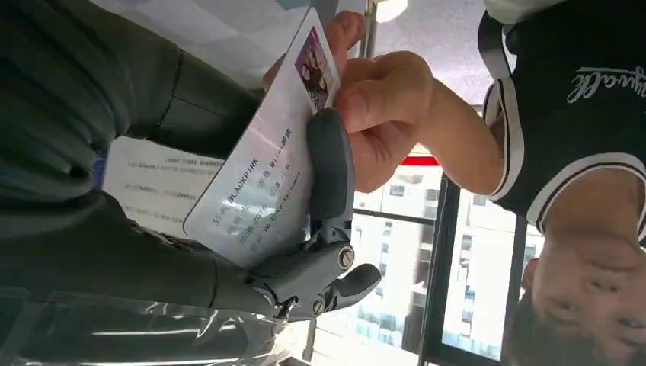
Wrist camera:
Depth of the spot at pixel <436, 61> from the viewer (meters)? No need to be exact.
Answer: 2.24 m.
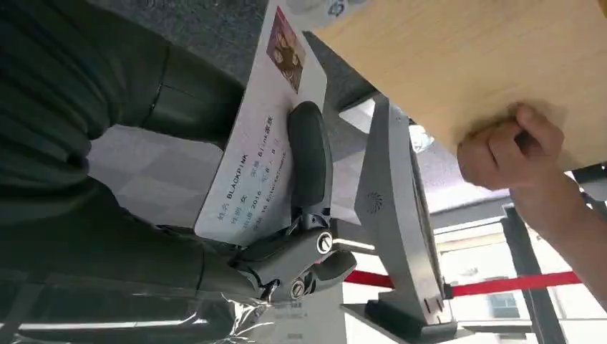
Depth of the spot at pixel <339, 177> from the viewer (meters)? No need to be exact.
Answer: 2.40 m.
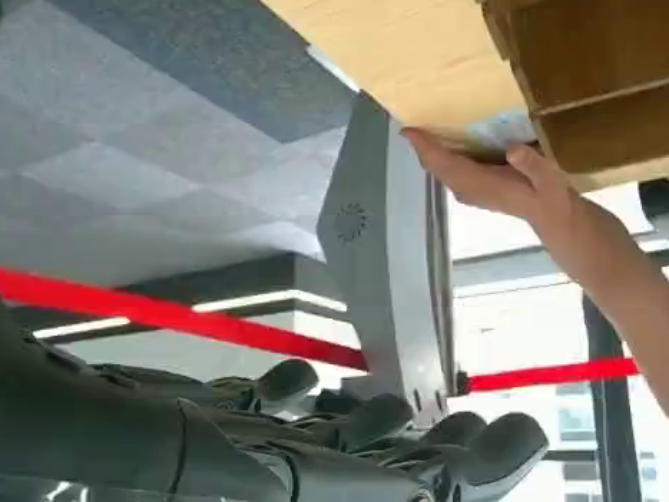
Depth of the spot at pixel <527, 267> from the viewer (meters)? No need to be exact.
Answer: 3.41 m.
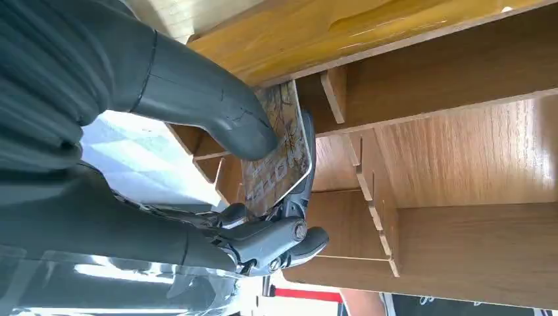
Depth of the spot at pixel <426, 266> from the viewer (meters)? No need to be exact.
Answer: 0.22 m.
